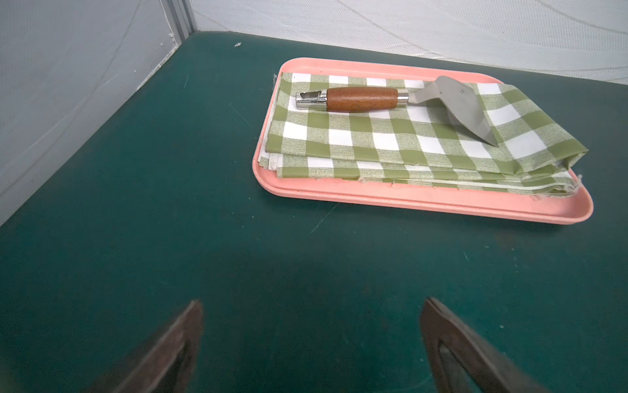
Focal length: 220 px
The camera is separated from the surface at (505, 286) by 160 mm.
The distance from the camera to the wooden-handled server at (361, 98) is 235 mm.
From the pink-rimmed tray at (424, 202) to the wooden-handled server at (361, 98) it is 120 mm.
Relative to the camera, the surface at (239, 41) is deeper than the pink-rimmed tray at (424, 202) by 176 mm.
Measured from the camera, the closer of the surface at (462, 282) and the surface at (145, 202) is the surface at (462, 282).
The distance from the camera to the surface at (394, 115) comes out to 248 mm.
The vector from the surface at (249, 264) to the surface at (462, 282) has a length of 156 mm.
